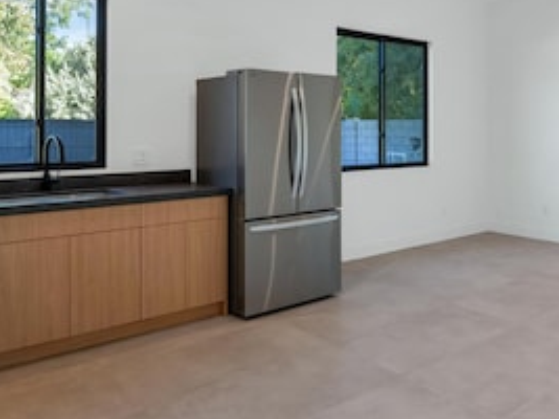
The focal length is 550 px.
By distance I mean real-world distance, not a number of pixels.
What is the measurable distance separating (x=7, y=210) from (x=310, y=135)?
2100mm

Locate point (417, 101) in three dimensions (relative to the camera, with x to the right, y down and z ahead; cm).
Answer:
(165, -129, 631)

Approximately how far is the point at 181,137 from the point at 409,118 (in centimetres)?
300

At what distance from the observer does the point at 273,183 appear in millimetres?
4079

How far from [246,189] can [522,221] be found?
14.1ft

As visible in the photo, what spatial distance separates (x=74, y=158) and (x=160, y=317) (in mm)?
1260

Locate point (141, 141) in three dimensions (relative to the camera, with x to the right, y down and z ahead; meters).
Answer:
(-1.01, -0.53, 4.21)

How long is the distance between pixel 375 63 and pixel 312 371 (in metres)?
3.77

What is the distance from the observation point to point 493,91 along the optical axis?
270 inches

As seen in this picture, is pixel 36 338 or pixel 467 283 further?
pixel 467 283

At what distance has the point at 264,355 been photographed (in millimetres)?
3446

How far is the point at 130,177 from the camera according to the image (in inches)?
164

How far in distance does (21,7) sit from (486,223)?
228 inches

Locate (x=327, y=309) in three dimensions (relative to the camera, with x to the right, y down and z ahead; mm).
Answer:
(384, 718, 4250)

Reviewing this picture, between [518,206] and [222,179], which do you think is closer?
[222,179]

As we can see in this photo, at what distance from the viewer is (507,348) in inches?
134

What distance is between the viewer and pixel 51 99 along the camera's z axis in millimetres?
3901

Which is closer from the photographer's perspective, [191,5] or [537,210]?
[191,5]

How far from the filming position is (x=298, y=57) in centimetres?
504

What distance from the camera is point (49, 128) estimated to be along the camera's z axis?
12.8 feet

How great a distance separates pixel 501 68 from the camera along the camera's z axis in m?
6.69

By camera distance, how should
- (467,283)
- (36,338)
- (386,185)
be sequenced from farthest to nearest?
(386,185) > (467,283) > (36,338)

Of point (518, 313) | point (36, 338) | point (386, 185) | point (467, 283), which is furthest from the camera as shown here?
point (386, 185)
